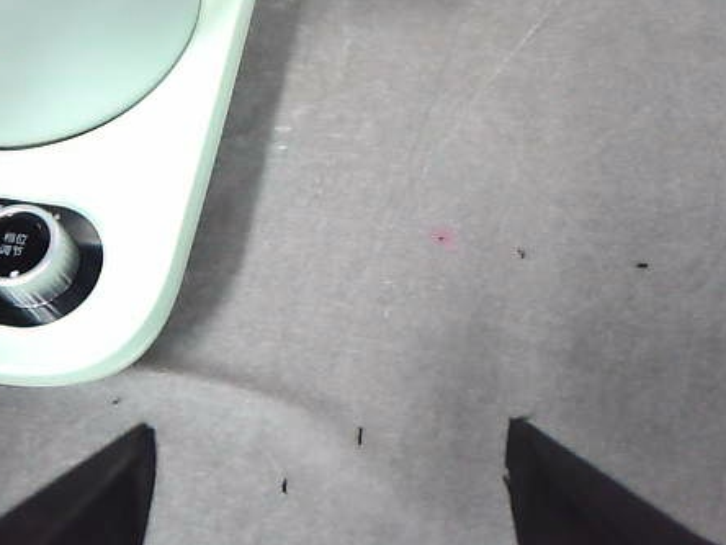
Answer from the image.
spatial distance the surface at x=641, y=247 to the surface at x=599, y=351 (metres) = 0.056
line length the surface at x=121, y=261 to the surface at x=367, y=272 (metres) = 0.112
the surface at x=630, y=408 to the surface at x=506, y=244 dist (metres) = 0.088
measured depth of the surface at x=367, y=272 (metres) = 0.339
